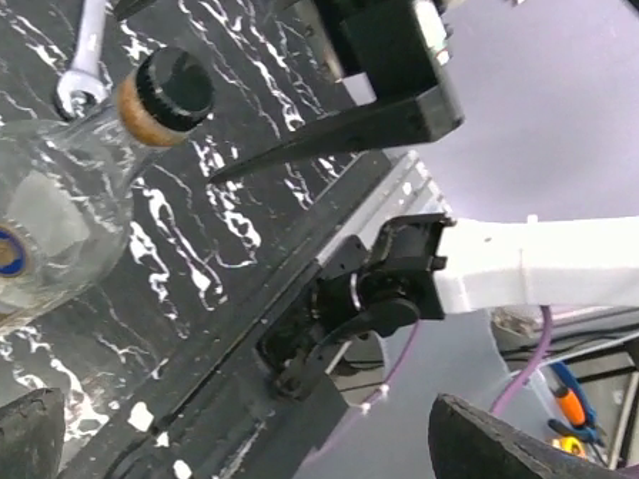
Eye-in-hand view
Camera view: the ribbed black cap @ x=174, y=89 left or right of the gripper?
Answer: left
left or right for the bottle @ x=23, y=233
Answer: left
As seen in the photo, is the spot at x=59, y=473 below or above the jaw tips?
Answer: below
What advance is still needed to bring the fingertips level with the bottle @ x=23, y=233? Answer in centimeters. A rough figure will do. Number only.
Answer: 13
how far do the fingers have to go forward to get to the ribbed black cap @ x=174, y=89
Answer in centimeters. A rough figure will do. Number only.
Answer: 13
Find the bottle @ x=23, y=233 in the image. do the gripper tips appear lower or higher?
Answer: lower
